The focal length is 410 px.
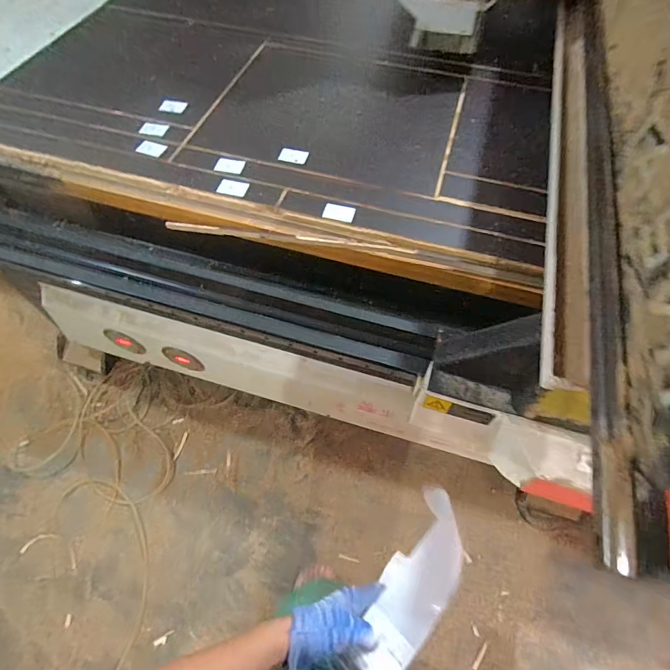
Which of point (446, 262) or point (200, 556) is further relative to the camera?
point (200, 556)

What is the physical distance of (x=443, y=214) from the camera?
818 mm

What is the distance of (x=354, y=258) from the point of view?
31.51 inches

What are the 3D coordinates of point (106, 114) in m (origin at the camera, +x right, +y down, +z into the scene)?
(-0.568, -0.549, 1.014)

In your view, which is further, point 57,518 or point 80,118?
point 57,518

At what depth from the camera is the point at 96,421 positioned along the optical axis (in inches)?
55.29

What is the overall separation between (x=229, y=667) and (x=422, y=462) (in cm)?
95.6

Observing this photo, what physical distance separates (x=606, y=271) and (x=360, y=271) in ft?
1.667

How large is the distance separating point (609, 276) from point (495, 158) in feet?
1.742

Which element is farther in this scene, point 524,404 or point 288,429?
point 288,429

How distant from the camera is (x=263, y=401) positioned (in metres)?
1.397

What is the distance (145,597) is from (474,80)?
1671 millimetres

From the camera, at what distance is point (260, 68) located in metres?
1.100

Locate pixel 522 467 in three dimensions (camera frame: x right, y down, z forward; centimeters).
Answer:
(33.9, 24.0, 73.7)

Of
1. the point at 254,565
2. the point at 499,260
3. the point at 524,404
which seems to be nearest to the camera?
the point at 524,404

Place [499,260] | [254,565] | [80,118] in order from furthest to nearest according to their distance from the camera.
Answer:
[254,565]
[80,118]
[499,260]

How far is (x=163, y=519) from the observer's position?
1.251 metres

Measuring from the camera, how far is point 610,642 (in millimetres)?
1034

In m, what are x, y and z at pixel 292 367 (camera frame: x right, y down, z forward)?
(-0.112, 0.084, 1.074)

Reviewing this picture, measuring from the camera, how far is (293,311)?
3.140 feet

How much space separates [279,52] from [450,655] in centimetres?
169.0

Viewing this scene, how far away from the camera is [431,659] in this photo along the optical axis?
106.7 centimetres

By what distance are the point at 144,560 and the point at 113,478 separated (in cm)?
27.7
